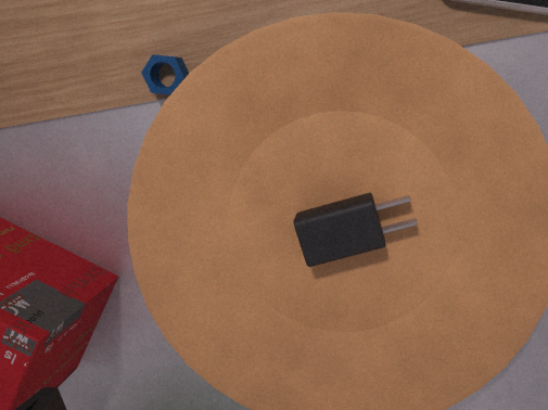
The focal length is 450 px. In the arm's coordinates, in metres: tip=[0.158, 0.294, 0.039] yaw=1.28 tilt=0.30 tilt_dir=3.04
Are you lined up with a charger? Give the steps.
Charger: at (344, 228)
Going straight down, the gripper lands at: (338, 218)
Gap right in the picture ≈ 0.002 m
Gap up in the picture ≈ -0.005 m
Picture right, in the arm's axes = (cos(yaw), sin(yaw)) = (cos(1.28), sin(1.28)) = (0.287, 0.958)
Picture up, in the arm's axes = (-sin(yaw), cos(yaw)) = (-0.958, 0.287)
Move = gap right · picture right + gap up · picture up = 0.002 · (0.287, 0.958) + (-0.005) · (-0.958, 0.287) = (0.005, 0.000) m
Target = tip + move = (0.158, 0.294) + (0.005, 0.000) = (0.163, 0.294) m
Length of the move = √(0.005² + 0.000²) = 0.005 m
Lined up (within 0.02 m)? 0.005 < 0.02, so yes
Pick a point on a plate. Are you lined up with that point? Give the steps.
Plate: at (321, 146)
Going straight down, the gripper lands at: (338, 218)
Gap right in the picture ≈ -0.010 m
Gap up in the picture ≈ 0.033 m
Picture right, in the arm's axes = (cos(yaw), sin(yaw)) = (cos(1.28), sin(1.28)) = (0.287, 0.958)
Picture up, in the arm's axes = (-sin(yaw), cos(yaw)) = (-0.958, 0.287)
Move = gap right · picture right + gap up · picture up = -0.010 · (0.287, 0.958) + 0.033 · (-0.958, 0.287) = (-0.034, 0.000) m
Target = tip + move = (0.158, 0.294) + (-0.034, 0.000) = (0.124, 0.294) m
Length of the move = √((-0.034)² + 0.000²) = 0.034 m
Lined up (within 0.02 m)? 0.034 ≥ 0.02, so no
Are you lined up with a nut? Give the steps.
Nut: at (154, 69)
Going straight down, the gripper lands at: (338, 218)
Gap right in the picture ≈ -0.096 m
Gap up in the picture ≈ 0.073 m
Picture right, in the arm's axes = (cos(yaw), sin(yaw)) = (cos(1.28), sin(1.28)) = (0.287, 0.958)
Picture up, in the arm's axes = (-sin(yaw), cos(yaw)) = (-0.958, 0.287)
Move = gap right · picture right + gap up · picture up = -0.096 · (0.287, 0.958) + 0.073 · (-0.958, 0.287) = (-0.097, -0.071) m
Target = tip + move = (0.158, 0.294) + (-0.097, -0.071) = (0.061, 0.223) m
Length of the move = √((-0.097)² + (-0.071)²) = 0.120 m
Lined up (within 0.02 m)? 0.120 ≥ 0.02, so no
